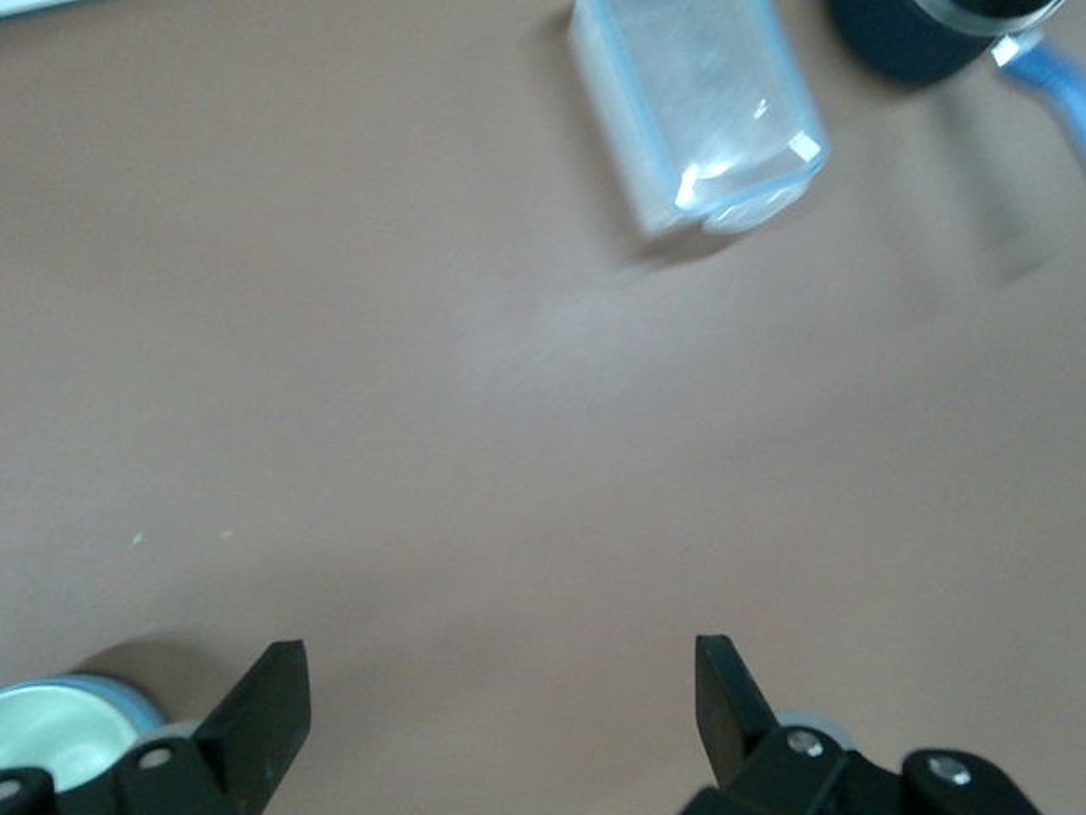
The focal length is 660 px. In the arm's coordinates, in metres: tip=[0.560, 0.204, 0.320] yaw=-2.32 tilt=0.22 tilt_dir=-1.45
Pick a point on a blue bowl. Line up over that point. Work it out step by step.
Blue bowl: pixel (106, 691)
Spot straight below the gripper: (466, 515)
Gap right in the image ≈ -0.223 m
Gap up in the image ≈ -0.098 m
Image right, in the arm's axes = (cos(yaw), sin(yaw)) = (cos(-2.32), sin(-2.32)) = (-0.681, -0.732)
Image up, in the arm's axes = (-sin(yaw), cos(yaw)) = (0.732, -0.681)
Move = gap right × image right + gap up × image up = -0.223 × (-0.681, -0.732) + (-0.098) × (0.732, -0.681) = (0.080, 0.230) m
Goal = tip + move = (0.560, 0.204) + (0.080, 0.230) = (0.640, 0.434) m
Distance to move = √(0.080² + 0.230²) = 0.244 m
Lined up to begin with (within 0.02 m)? 0.244 ≥ 0.02, so no
